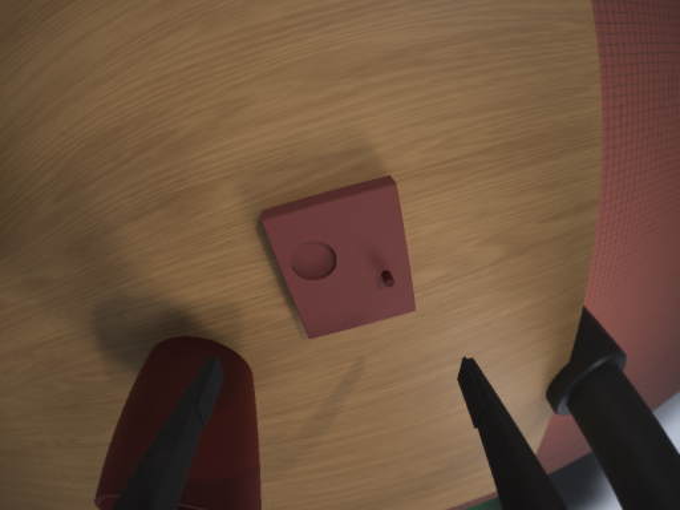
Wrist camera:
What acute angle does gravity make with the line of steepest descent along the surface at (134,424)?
about 2°
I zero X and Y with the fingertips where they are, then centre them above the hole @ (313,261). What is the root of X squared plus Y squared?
about 13 mm
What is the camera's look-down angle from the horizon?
about 58°
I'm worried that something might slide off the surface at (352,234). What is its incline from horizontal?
about 0°
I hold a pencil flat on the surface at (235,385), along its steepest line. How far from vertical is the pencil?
about 6°
